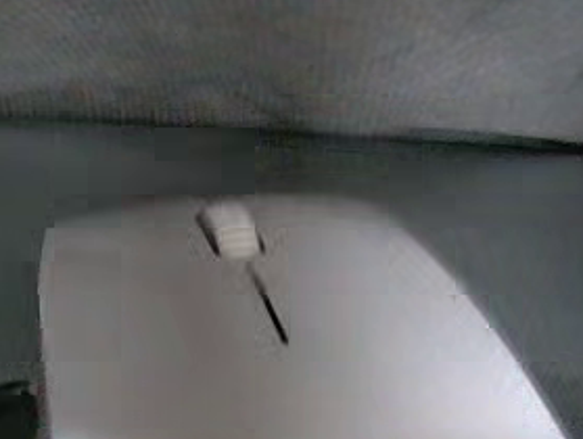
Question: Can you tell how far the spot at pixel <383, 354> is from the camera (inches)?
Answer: 3.9in.

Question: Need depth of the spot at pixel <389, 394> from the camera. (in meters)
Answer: 0.102m.

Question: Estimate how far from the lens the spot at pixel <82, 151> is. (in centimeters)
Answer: 13.4cm.

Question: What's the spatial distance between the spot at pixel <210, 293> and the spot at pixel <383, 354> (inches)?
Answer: 1.1in.

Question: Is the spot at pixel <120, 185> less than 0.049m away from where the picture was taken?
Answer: No.

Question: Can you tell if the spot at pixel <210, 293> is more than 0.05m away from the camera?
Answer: Yes.

